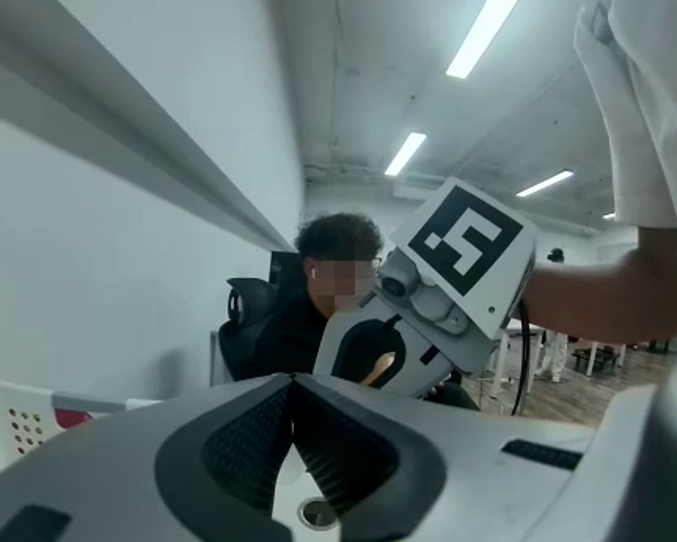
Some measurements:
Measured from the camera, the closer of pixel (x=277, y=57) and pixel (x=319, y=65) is pixel (x=277, y=57).
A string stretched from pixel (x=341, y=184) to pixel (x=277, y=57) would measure 12.4 feet.
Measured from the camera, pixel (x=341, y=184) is 17.1 feet away.
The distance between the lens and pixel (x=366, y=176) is 16.3 feet.
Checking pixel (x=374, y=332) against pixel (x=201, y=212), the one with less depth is pixel (x=374, y=332).
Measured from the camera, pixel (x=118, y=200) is 1.5 feet away.
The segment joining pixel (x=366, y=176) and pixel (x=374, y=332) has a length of 17.2 feet.
